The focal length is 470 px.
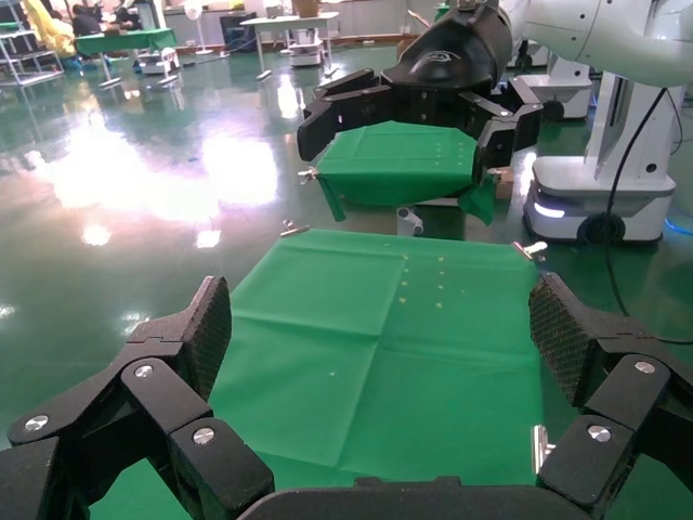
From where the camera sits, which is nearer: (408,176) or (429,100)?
(429,100)

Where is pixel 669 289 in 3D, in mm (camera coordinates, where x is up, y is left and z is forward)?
(-138, -1490, 2141)

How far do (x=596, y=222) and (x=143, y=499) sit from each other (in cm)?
267.6

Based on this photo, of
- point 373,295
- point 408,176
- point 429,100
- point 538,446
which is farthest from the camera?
point 408,176

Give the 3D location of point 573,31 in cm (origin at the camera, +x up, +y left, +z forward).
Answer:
(26.0, -25.9, 53.5)

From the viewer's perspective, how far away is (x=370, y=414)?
0.714 m

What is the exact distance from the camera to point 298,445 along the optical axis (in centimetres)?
66.0

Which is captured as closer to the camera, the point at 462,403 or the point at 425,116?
the point at 425,116

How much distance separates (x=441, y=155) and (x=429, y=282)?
3.394 feet

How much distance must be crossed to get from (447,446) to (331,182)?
132.8cm

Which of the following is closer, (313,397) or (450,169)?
(313,397)

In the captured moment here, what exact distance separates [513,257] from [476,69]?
84.5 centimetres

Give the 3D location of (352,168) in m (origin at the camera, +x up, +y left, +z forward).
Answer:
(0.352, -0.024, 1.823)

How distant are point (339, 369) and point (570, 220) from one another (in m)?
2.329

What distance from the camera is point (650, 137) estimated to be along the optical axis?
2383mm

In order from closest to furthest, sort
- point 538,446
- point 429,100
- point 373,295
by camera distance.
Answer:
point 429,100
point 538,446
point 373,295

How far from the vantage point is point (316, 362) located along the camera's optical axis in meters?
0.806

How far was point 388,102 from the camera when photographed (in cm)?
34.5

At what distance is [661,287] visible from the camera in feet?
7.064

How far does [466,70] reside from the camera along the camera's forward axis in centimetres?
33.7

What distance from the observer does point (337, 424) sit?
697 mm

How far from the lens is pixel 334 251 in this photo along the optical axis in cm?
111.8

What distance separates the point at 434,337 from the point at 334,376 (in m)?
0.209
